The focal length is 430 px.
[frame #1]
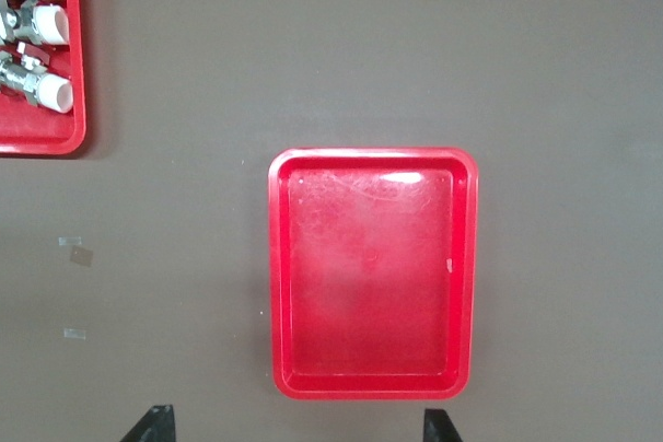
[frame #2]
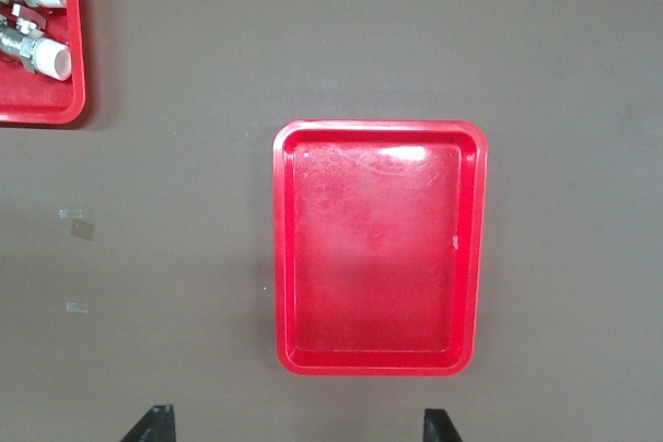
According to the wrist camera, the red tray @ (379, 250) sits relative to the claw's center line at 3.2 cm up.
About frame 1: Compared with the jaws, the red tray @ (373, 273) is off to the right.
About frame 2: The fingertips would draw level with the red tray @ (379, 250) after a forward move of 41.0 cm.
